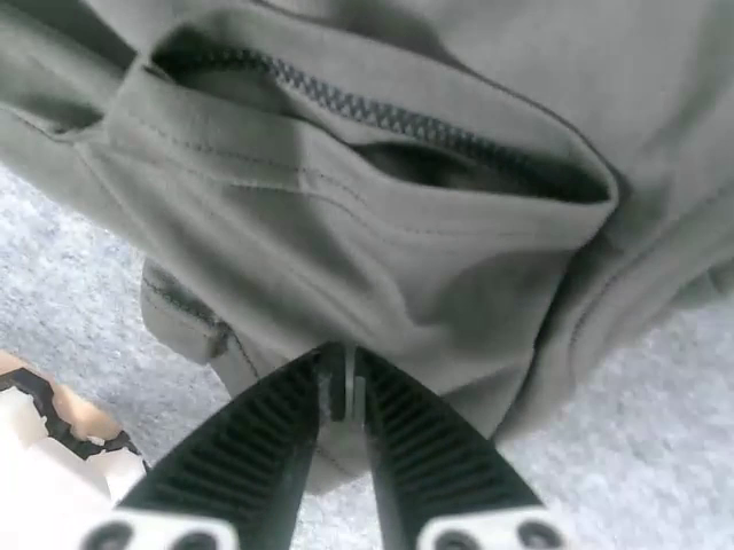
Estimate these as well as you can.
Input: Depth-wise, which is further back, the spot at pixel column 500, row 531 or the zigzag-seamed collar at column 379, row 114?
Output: zigzag-seamed collar at column 379, row 114
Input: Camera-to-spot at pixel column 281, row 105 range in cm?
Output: 11.6
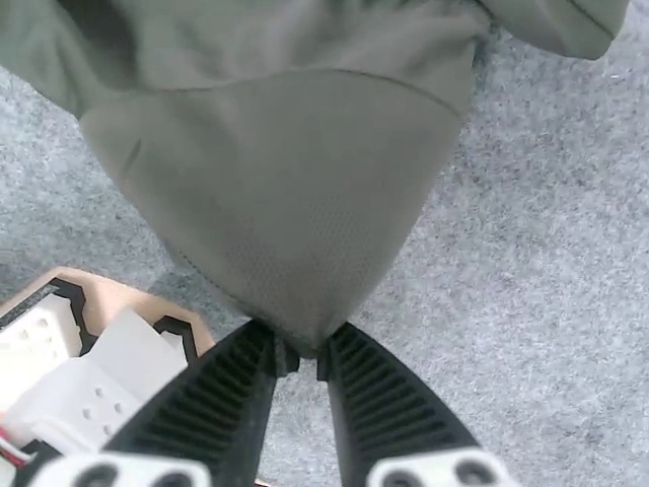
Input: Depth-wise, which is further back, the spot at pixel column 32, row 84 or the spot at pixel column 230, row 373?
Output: spot at pixel column 32, row 84
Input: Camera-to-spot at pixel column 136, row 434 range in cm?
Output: 8.0
